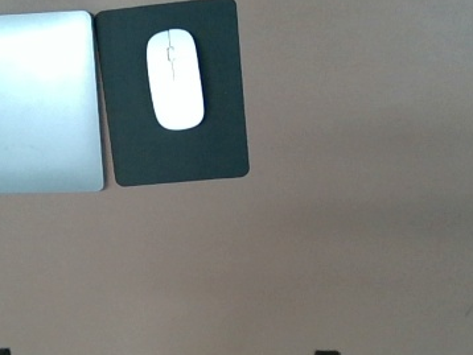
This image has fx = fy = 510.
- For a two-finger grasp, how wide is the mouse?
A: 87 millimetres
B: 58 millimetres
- B
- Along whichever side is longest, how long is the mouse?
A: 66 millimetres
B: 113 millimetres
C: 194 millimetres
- B
